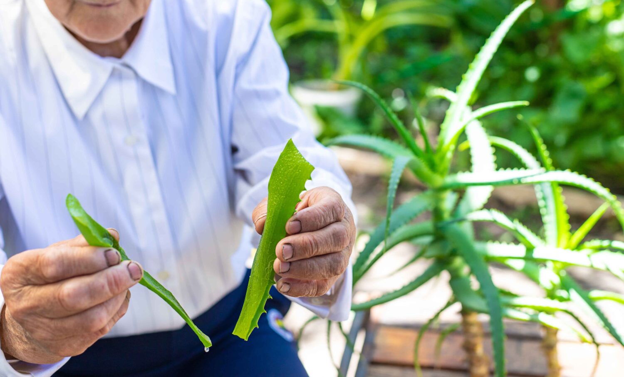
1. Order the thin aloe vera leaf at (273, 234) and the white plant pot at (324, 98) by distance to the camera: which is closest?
The thin aloe vera leaf is nearer the lens.
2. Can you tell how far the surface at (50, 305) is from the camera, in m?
Close to 0.668 m.
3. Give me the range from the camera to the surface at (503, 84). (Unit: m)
Roughly 1.910 m from the viewpoint.
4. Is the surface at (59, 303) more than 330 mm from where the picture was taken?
yes
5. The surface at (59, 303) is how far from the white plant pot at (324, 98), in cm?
That's roughly 151.0 cm.
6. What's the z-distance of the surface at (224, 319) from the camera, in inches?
The surface at (224, 319) sits about 37.8 in away.
